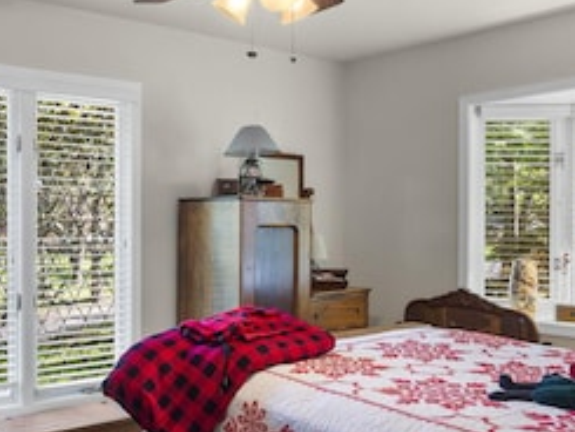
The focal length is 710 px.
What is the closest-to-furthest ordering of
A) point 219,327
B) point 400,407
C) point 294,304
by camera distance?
point 400,407, point 219,327, point 294,304

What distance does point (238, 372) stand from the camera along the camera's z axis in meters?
2.19

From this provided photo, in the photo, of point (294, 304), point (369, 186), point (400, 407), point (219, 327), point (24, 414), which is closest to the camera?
point (400, 407)

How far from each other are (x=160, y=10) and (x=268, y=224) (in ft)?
4.21

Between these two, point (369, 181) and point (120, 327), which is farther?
point (369, 181)

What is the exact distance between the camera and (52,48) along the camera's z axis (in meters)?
3.54

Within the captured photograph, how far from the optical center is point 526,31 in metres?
4.31

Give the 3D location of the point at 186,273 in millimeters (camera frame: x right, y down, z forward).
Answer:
(-594, 332, 4045)

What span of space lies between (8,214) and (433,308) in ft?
8.22

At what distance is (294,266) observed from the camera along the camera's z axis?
13.5 ft

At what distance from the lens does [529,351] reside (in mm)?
2815

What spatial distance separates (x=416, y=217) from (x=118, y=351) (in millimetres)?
2141

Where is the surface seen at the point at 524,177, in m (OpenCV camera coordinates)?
(1.41, -0.24, 4.73)

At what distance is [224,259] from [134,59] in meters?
1.22

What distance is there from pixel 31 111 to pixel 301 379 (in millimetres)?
2124

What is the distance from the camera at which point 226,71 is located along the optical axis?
4.39m

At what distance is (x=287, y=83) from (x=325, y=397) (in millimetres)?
3138

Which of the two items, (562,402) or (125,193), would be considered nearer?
(562,402)

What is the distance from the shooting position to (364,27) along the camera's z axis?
4.24 m

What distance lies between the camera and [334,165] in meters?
5.15

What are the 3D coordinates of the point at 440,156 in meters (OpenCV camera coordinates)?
(0.92, -0.37, 4.74)

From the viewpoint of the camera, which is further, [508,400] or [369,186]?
[369,186]

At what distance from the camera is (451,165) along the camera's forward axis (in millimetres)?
4679
